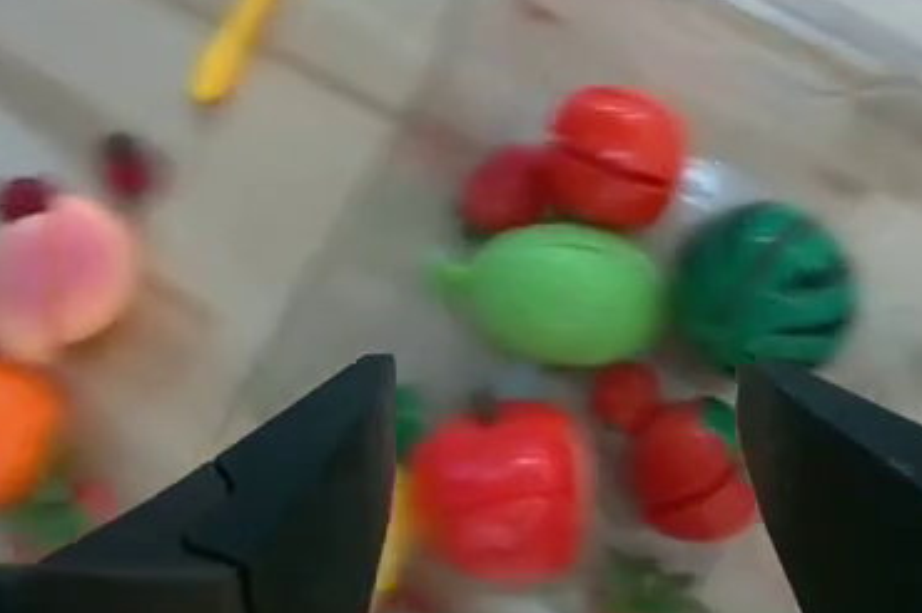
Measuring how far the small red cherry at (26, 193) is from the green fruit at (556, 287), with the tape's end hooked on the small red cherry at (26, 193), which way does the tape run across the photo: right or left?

right

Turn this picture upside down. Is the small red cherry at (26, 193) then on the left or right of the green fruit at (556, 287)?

right

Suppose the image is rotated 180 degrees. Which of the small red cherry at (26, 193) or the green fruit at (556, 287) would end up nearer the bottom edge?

the small red cherry

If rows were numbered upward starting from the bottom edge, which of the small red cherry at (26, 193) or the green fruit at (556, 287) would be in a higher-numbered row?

the small red cherry

